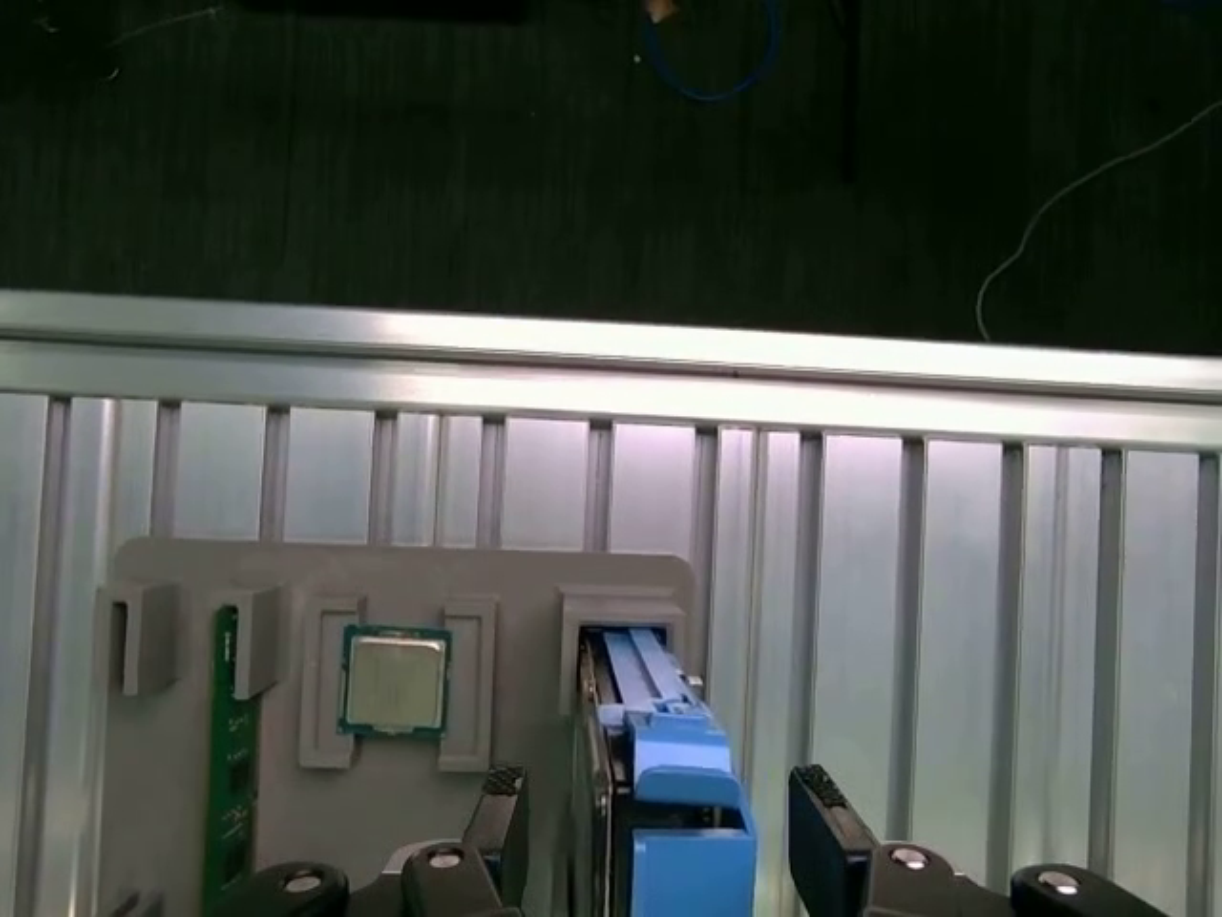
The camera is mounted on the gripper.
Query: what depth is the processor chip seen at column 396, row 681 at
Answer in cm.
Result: 25.6 centimetres.
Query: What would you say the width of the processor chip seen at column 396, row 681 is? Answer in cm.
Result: 3.6 centimetres.
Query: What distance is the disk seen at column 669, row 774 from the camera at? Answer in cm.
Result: 12.0 centimetres.
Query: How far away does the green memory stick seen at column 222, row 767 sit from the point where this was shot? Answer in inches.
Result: 9.6 inches.
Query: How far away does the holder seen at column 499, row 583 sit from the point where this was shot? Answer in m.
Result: 0.270 metres.
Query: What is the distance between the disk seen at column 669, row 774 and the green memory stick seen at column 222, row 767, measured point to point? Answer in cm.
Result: 18.9 centimetres.
